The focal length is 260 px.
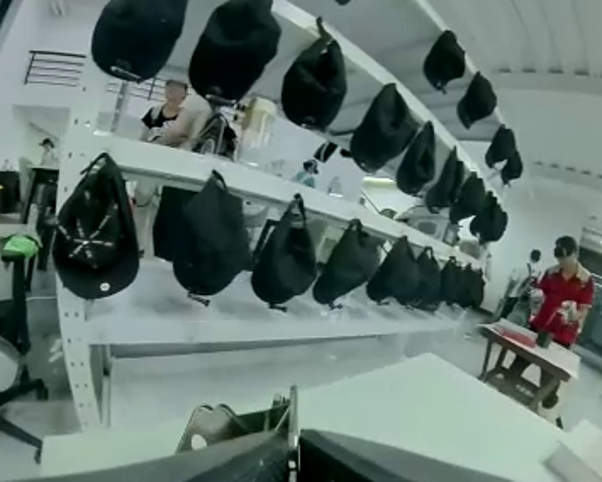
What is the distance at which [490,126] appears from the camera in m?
1.34

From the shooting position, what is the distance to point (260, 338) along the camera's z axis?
2.174 ft

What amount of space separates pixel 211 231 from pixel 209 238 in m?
0.01

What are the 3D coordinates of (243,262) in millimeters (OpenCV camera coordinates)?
(-112, 39, 493)

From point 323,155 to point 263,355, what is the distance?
1183 millimetres

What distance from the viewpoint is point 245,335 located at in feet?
2.08

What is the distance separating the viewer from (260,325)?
2.157ft

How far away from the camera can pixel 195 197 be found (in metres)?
0.47

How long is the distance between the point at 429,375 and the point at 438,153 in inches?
37.22

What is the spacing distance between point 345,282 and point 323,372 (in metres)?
0.94

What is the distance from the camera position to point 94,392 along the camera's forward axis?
430 millimetres

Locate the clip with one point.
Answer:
(287, 423)

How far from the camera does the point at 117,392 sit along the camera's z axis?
77.0 cm

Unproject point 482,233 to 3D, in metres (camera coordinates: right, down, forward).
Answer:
(1.029, -0.085, 1.308)

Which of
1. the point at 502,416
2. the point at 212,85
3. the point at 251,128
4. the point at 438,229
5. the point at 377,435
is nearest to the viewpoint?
the point at 377,435

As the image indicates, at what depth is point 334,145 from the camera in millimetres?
1430

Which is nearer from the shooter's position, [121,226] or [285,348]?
[121,226]

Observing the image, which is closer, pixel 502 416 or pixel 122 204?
pixel 502 416
